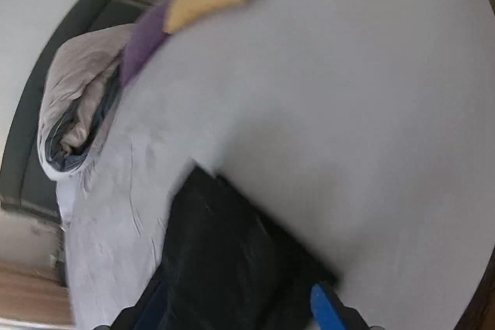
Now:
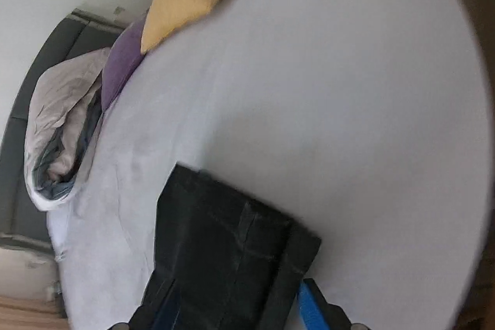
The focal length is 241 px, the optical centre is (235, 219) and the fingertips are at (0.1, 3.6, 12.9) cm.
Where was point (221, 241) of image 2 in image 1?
[229, 248]
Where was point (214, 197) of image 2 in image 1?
[225, 207]
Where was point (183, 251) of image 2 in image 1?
[190, 255]
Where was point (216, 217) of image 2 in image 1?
[226, 225]
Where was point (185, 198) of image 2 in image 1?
[197, 202]
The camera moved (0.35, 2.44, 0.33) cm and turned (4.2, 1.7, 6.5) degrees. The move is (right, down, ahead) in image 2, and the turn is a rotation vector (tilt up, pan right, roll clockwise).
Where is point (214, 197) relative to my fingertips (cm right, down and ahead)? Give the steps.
Same point in image 1: (225, 207)
Lens distortion: small
Corrected for the turn = (225, 207) rotated by (-4.2, -1.7, -6.5) degrees = (218, 226)
Parallax in y = 226 − 197 = 29 px
Pixels from centre = 226 − 219 = 7 px
Depth = (focal length × move down − pixels from centre × move ahead) / parallax = (241 × 2.44 − 7 × 0.33) / 29 = (588.04 − 2.31) / 29 = 585.73 / 29 = 20.2 cm
Right of the camera = (x − centre x) × depth / focal length = (214 − 235) × 20.2 / 241 = -1.8 cm
Down from the camera = (y − centre y) × depth / focal length = (197 − 219) × 20.2 / 241 = -1.8 cm
From the fingertips = (right, down, depth) − fingertips = (-1.8, -1.8, 20.2) − (0.1, 3.6, 12.9) = (-1.9, -5.4, 7.3) cm
Is that point where the fingertips would close? no
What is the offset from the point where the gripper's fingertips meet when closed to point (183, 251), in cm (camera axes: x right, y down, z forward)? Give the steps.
Same point in image 1: (190, 255)
Lens distortion: small
Corrected for the turn = (190, 255) rotated by (-4.2, -1.7, -6.5) degrees = (187, 279)
Parallax in y = 279 − 251 = 28 px
Pixels from centre = 279 − 219 = 60 px
Depth = (focal length × move down − pixels from centre × move ahead) / parallax = (241 × 2.44 − 60 × 0.33) / 28 = (588.04 − 19.8) / 28 = 568.24 / 28 = 20.3 cm
Right of the camera ≈ -4.5 cm
Down from the camera ≈ 2.8 cm
From the fingertips = (right, down, depth) − fingertips = (-4.5, 2.8, 20.3) − (0.1, 3.6, 12.9) = (-4.6, -0.8, 7.4) cm
Is that point where the fingertips would close? no
